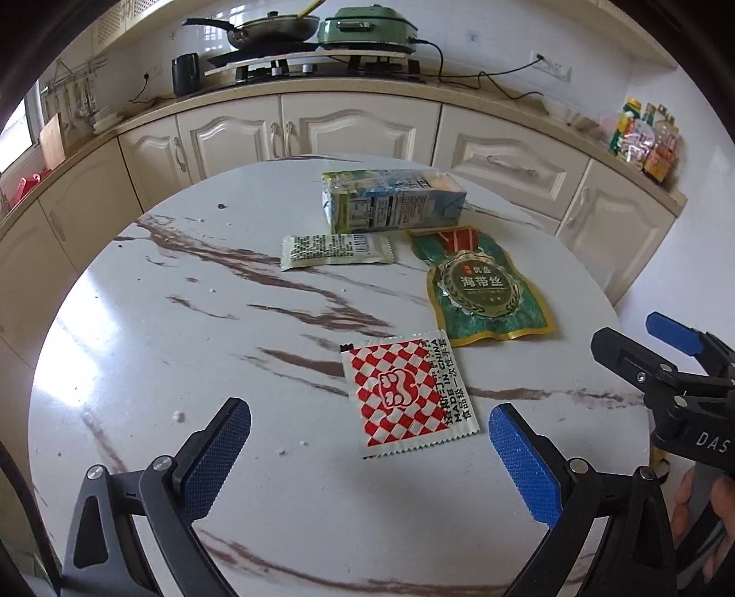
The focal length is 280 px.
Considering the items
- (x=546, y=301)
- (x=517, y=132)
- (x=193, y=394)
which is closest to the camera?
(x=193, y=394)

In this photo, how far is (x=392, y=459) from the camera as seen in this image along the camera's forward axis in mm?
153

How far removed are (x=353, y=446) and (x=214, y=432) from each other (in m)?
0.090

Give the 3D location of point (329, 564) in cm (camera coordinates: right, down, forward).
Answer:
(-2.3, 12.6, 11.5)

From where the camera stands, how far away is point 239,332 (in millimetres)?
196

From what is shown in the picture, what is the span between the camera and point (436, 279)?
9.16 inches

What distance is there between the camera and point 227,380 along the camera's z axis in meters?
0.173

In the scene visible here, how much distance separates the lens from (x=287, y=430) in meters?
0.159

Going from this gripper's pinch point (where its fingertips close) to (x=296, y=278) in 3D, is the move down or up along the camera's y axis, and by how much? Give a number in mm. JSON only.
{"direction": "up", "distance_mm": 73}

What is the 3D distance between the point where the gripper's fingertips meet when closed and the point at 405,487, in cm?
6.0

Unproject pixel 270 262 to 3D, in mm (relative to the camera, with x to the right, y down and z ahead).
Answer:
(-88, -55, 240)

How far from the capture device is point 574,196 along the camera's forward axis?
2.024 ft

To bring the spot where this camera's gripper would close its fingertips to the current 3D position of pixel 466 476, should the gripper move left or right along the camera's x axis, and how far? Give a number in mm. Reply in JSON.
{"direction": "right", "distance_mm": 55}

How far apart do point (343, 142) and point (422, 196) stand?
568 millimetres

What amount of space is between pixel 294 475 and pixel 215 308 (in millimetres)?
140

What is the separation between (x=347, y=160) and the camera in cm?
37.8

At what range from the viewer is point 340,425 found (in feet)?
0.537

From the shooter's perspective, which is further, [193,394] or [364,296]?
[364,296]

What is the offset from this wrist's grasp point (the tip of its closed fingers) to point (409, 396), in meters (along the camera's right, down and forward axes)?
(0.024, 0.009, 0.047)

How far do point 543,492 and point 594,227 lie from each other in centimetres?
93.7

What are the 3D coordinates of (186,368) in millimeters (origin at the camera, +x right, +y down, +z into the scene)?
(-130, 30, 174)

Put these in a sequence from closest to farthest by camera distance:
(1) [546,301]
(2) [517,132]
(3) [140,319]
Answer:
(3) [140,319] < (1) [546,301] < (2) [517,132]

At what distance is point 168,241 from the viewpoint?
25.4 cm

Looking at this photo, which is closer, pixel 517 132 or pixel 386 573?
pixel 386 573

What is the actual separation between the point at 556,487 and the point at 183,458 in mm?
109

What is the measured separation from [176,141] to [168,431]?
1.031 metres
